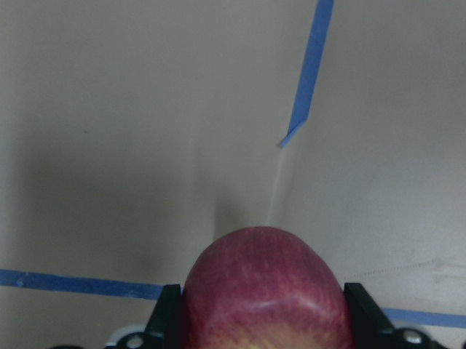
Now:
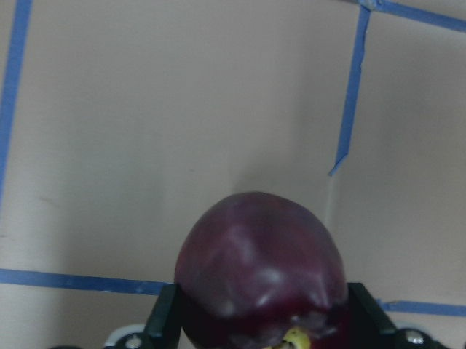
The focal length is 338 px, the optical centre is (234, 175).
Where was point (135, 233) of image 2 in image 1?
[10, 213]
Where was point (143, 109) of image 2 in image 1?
[11, 41]
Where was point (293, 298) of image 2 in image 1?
moved
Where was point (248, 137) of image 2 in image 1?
[166, 88]
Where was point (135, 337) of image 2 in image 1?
on the gripper
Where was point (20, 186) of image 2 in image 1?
out of view
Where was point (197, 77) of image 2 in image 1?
out of view
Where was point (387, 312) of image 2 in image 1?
hidden
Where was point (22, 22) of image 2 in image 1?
out of view
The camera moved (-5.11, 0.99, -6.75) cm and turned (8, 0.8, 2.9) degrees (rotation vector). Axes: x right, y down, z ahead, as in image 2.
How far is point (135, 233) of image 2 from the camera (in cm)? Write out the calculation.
Match in image 1: (10, 213)
Lens distortion: small
Corrected for the turn = (10, 213) rotated by (-8, -0.8, -2.9) degrees = (0, 274)
Shift in x = 0 − 135 = -135 px
Pixels from centre = 0 − 234 = -234 px
Depth = (focal length × move right − pixels from centre × move ahead) ÷ shift = (338 × (-5.11) − (-234) × (-6.75)) ÷ (-135) = (-1727.18 − 1579.5) ÷ (-135) = -3306.68 ÷ (-135) = 24.5 cm
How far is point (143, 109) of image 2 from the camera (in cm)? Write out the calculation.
Match in image 1: (11, 41)
Lens distortion: small
Corrected for the turn = (11, 41) rotated by (-8, -0.8, -2.9) degrees = (9, 103)
Shift in x = 9 − 143 = -134 px
Pixels from centre = 9 − 234 = -225 px
Depth = (focal length × move right − pixels from centre × move ahead) ÷ shift = (338 × (-5.11) − (-225) × (-6.75)) ÷ (-134) = (-1727.18 − 1518.75) ÷ (-134) = -3245.93 ÷ (-134) = 24.2 cm
